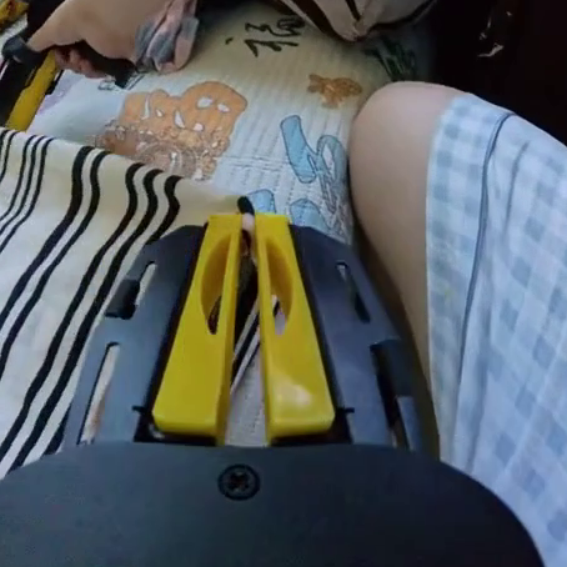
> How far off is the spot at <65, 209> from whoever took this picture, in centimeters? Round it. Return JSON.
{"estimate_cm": 30}
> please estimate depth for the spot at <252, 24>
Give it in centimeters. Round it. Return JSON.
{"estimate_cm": 40}
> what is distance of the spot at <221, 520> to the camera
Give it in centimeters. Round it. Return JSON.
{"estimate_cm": 5}
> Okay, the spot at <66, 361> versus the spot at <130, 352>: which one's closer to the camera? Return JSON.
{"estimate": "spot at <130, 352>"}
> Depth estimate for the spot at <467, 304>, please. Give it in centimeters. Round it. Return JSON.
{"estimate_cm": 19}
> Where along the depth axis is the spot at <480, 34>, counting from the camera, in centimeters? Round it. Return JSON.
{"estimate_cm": 29}
